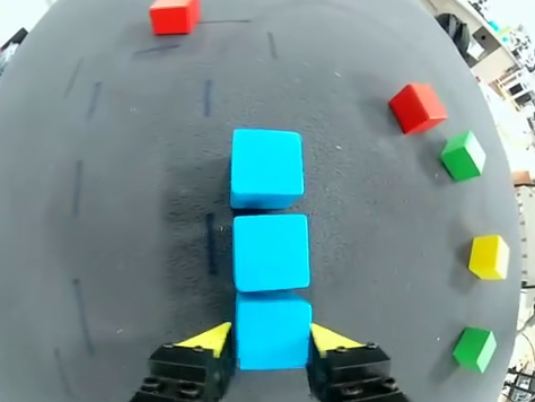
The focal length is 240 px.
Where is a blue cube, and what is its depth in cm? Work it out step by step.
Position in the image: (266, 160)
Endpoints: (231, 169), (303, 169)
Span in pixels = 303 − 231 = 72 px
True span ≈ 3.0 cm
Distance = focal length × true span / span in pixels = 240 × 3.0 / 72 = 10.0 cm
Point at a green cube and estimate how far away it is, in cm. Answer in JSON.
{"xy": [463, 155], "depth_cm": 13.2}
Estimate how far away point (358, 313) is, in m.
0.128
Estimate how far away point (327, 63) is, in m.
0.144
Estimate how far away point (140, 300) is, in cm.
10.9
